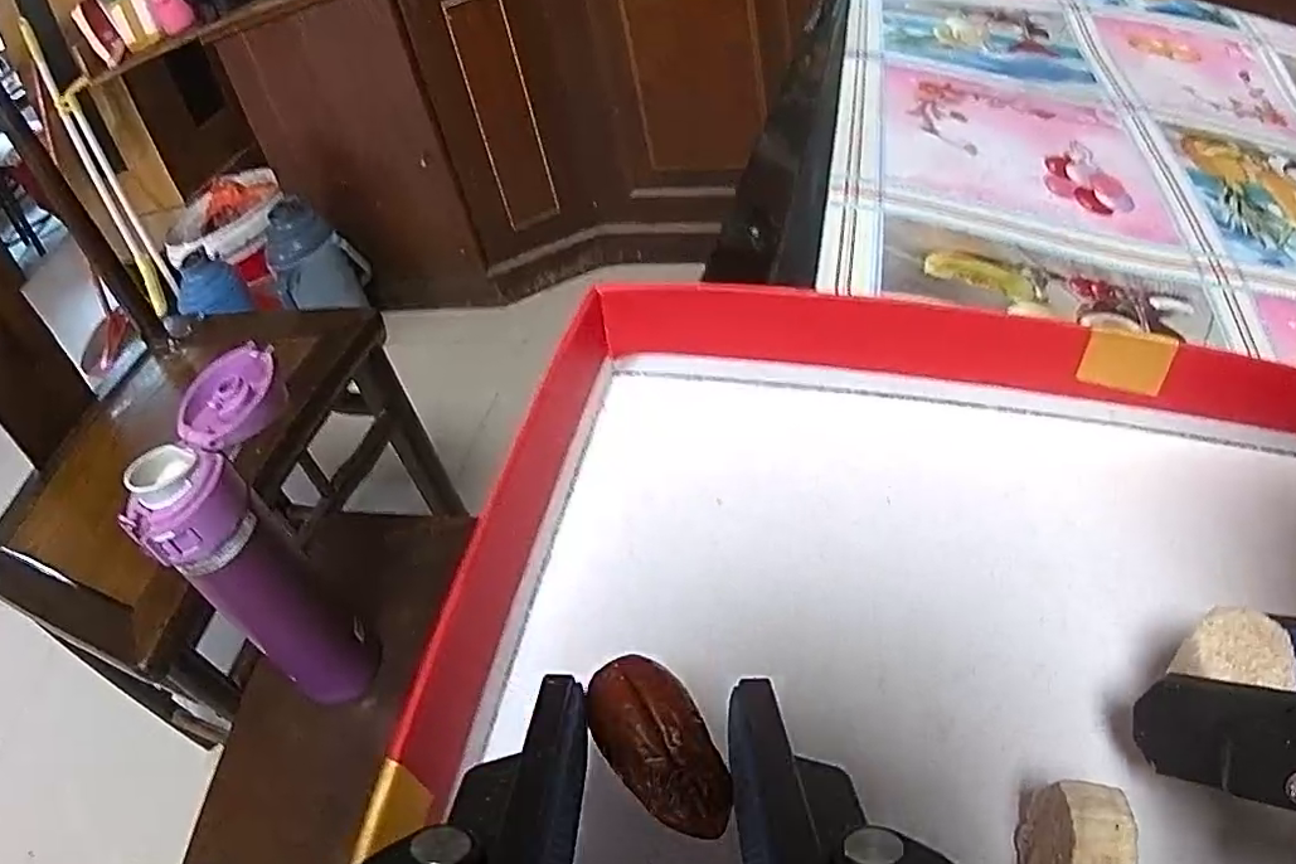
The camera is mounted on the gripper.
If this photo were rotated 90 degrees clockwise, would the purple flask be below or above the cake?
Above
If the two were slid sideways, each keeping its distance from the camera, until they overlapped in the picture, which of the purple flask or the wrinkled dark red date would be on top?
The wrinkled dark red date
In an upside-down mirrored copy of this picture, flipped only top to bottom, which half holds the purple flask: left or right?
Left
Which direction word would mislead someone about where the wrinkled dark red date is relative to the cake, right or left?
Right
If the red-rimmed tray at (917, 346) were pushed directly toward the centre of the photo, which way would it move in the image, right or left?
Left
